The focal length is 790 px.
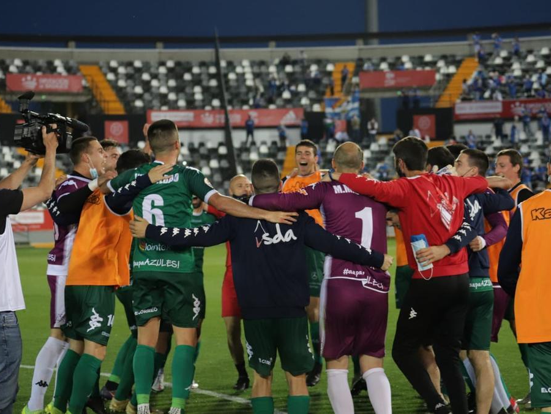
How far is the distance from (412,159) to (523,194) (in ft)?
4.63

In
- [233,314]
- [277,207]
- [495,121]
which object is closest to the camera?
[277,207]

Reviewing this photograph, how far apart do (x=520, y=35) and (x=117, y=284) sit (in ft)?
216

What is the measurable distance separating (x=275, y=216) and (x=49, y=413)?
2.76 metres

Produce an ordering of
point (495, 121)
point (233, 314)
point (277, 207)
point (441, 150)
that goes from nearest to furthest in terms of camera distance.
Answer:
point (277, 207)
point (441, 150)
point (233, 314)
point (495, 121)

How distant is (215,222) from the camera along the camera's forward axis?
6.17m

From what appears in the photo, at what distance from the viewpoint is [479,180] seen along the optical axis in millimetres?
6550

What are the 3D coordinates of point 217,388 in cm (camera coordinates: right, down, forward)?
(-62, 194, 845)

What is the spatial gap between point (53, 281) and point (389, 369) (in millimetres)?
4216

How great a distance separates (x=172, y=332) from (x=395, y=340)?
2.39m

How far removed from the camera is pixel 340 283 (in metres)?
6.10

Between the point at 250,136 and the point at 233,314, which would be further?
the point at 250,136

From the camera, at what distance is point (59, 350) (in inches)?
279

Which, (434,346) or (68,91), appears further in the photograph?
(68,91)

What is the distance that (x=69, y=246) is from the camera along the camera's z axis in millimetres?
7107

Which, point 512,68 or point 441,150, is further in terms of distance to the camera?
point 512,68

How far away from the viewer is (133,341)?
7559 mm

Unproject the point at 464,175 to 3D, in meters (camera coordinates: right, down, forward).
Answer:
(1.71, -0.28, 7.12)

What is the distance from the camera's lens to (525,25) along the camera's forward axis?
52343 millimetres

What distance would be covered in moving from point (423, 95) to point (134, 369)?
44.2 m

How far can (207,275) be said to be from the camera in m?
21.1

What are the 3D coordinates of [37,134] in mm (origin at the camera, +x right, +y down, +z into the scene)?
(-1719, -521, 5730)

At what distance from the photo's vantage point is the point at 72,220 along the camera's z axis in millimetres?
6950
